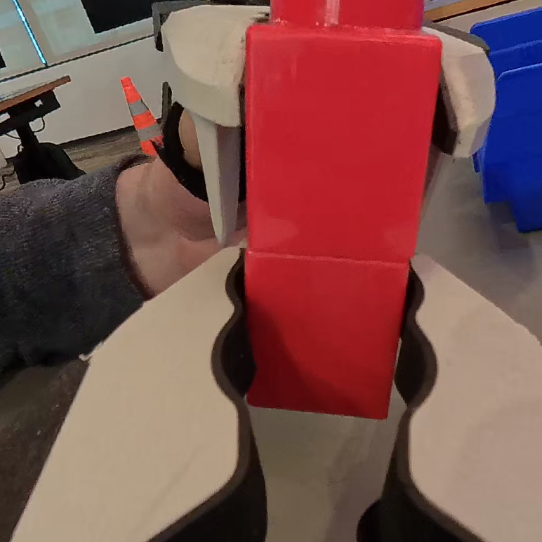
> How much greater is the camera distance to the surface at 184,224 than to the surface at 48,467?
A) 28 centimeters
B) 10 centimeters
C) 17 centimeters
C)
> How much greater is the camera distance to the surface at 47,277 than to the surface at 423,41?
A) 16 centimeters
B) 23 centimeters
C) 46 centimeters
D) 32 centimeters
B)
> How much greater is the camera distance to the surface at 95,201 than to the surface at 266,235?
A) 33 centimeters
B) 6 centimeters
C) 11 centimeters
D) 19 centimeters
D)
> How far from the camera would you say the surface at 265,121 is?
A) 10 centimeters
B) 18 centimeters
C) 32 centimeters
A)
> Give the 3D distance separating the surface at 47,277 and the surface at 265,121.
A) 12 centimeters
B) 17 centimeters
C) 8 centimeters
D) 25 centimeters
D)
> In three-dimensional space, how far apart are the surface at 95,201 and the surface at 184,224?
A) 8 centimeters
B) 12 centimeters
A)
